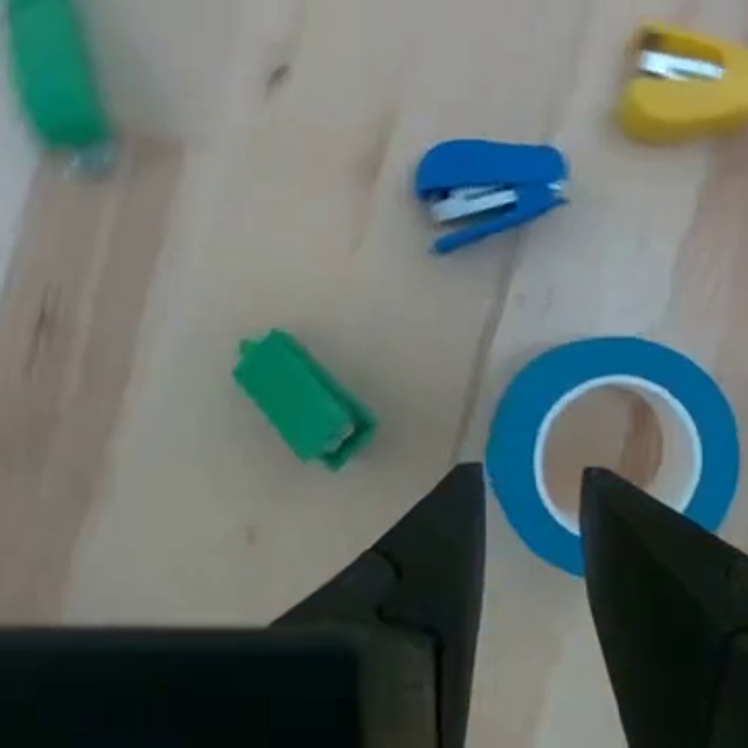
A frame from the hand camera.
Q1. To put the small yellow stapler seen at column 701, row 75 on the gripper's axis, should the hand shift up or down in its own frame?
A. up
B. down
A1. A. up

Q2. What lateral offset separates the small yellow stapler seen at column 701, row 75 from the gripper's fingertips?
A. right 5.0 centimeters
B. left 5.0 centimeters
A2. A. right 5.0 centimeters

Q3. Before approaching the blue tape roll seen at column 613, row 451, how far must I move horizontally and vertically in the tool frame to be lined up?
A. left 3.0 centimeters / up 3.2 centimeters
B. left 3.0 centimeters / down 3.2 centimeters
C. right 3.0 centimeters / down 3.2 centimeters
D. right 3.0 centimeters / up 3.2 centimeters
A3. C. right 3.0 centimeters / down 3.2 centimeters

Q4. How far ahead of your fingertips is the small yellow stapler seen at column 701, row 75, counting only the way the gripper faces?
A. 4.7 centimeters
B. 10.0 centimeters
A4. B. 10.0 centimeters

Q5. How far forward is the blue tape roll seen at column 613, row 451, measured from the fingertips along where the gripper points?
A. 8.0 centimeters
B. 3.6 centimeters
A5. A. 8.0 centimeters

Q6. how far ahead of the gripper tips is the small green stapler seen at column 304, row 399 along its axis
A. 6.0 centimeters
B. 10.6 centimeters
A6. A. 6.0 centimeters

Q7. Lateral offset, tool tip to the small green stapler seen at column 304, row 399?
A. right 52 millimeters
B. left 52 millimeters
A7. B. left 52 millimeters

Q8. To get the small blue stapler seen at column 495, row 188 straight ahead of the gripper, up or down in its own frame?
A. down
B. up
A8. B. up

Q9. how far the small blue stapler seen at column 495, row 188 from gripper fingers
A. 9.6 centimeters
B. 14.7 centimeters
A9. A. 9.6 centimeters

